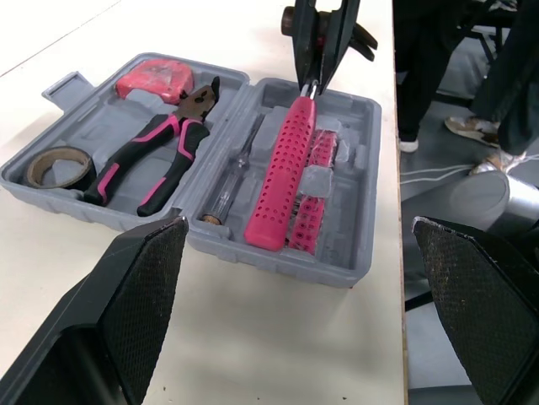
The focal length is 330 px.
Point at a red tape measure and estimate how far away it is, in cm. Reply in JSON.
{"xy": [156, 80], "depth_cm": 30.3}
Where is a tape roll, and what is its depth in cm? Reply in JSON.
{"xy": [58, 164], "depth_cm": 23.6}
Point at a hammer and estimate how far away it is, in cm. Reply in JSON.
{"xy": [282, 173], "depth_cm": 20.8}
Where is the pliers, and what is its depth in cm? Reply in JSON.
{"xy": [178, 166], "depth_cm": 23.9}
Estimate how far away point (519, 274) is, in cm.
6.5
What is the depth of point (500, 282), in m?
0.065
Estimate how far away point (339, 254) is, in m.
0.211
